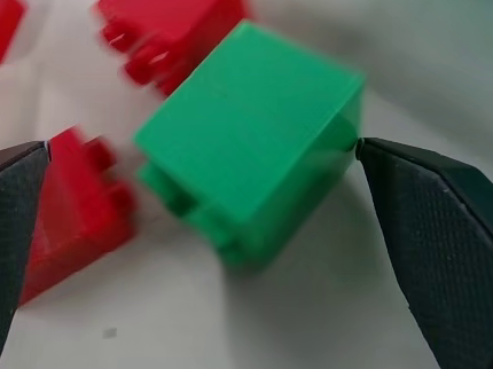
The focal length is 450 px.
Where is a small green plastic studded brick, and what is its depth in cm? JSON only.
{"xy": [250, 142], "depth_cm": 8.7}
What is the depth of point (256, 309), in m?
0.094
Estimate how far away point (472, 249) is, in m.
0.064
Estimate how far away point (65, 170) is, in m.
0.108
